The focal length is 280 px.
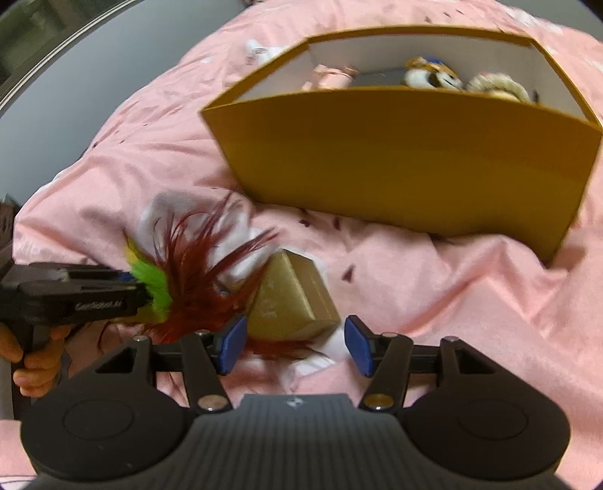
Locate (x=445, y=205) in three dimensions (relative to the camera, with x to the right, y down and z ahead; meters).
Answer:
(0.099, -0.032, 0.168)

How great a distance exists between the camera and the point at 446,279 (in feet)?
0.55

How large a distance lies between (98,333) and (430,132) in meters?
0.28

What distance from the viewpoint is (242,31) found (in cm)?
62.5

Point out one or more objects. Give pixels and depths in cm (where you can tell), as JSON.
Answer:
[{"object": "box", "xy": [407, 158], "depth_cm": 15.7}, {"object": "feathers", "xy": [196, 271]}]

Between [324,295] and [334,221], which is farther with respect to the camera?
[334,221]

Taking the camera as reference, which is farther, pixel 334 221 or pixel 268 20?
pixel 268 20

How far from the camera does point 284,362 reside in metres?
0.18

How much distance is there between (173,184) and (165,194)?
1.3 cm

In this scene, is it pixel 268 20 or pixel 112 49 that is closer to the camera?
pixel 268 20

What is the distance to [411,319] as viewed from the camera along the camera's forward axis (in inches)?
6.60

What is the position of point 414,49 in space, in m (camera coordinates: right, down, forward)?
(0.138, -0.239, 0.244)

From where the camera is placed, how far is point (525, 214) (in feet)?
0.43

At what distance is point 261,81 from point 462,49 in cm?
23.2

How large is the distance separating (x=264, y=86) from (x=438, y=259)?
24.5cm

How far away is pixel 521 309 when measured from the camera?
0.12 metres

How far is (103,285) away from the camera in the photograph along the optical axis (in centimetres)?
14.5

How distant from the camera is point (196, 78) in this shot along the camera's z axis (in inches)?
17.97
